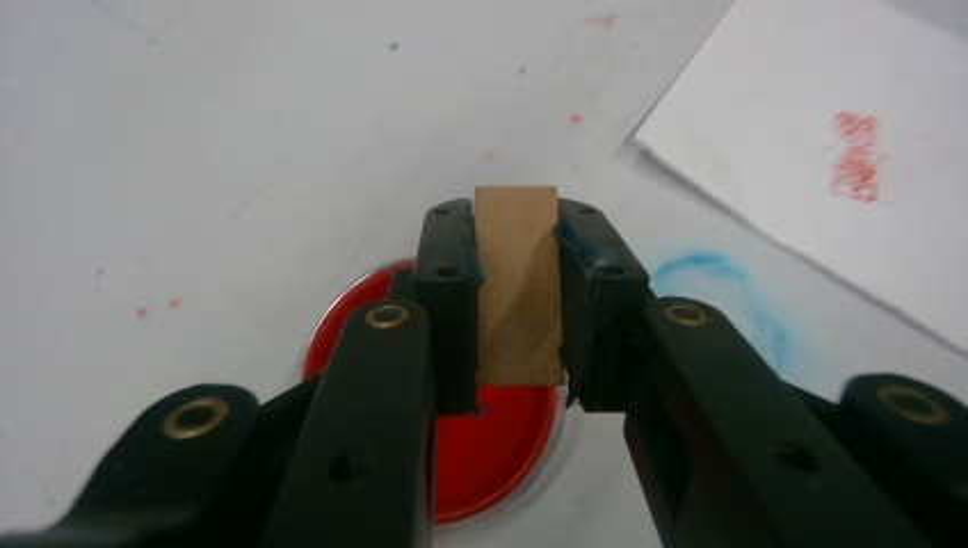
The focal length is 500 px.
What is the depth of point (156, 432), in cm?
5.8
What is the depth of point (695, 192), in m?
0.17
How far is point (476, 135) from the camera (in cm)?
18.1
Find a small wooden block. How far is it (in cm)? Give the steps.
Location: (514, 211)
Edge pixels: (517, 187), (521, 383)
Span in the image = sqrt((521 - 517)**2 + (383 - 187)**2) = 196 px
True span ~ 3.9 cm
Distance = focal length * true span / span in the image = 500 * 3.9 / 196 = 9.9 cm
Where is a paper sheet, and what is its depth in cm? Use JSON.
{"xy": [809, 119], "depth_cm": 17.3}
